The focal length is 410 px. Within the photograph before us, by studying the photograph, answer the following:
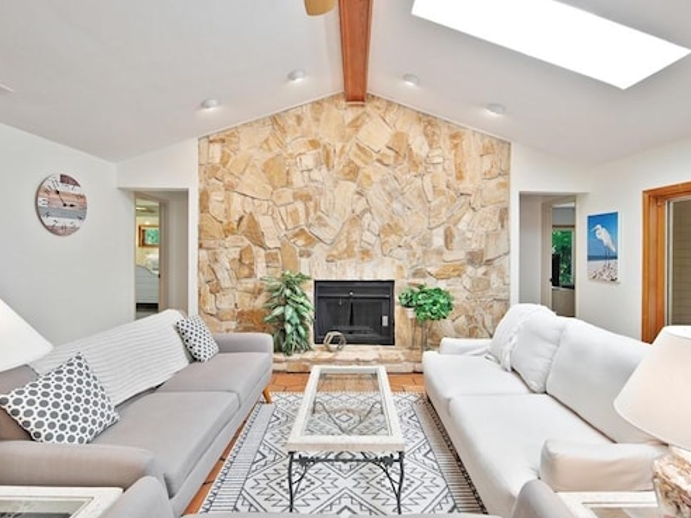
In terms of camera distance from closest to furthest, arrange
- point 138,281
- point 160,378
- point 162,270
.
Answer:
point 160,378, point 162,270, point 138,281

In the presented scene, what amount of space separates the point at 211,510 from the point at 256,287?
9.95ft

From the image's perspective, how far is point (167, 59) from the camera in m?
3.06

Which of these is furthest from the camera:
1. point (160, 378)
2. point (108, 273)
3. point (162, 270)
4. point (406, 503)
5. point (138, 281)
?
point (138, 281)

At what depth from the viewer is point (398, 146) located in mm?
4909

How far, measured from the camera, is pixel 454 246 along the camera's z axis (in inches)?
194

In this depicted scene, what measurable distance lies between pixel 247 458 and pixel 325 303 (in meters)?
2.54

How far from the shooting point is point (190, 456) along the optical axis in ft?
6.11

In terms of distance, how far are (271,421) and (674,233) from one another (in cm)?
394

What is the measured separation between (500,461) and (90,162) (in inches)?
181

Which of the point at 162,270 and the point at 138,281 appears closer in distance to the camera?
the point at 162,270

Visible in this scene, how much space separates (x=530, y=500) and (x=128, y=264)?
4.87 meters

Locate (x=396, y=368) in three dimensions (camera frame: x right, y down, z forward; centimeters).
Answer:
(56, 119, 450)

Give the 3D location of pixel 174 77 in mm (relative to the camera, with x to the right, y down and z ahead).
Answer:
(-1395, -1483, 3360)

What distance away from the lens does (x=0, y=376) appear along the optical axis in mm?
1790

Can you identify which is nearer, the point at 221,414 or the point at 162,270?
the point at 221,414

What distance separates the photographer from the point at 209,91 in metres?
3.81

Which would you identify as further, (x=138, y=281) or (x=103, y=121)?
(x=138, y=281)

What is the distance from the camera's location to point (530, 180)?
4824mm

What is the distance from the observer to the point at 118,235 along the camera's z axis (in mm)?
4798

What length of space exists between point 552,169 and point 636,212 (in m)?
1.10

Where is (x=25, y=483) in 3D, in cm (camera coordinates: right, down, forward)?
(-115, 81, 151)

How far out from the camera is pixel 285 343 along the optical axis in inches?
181
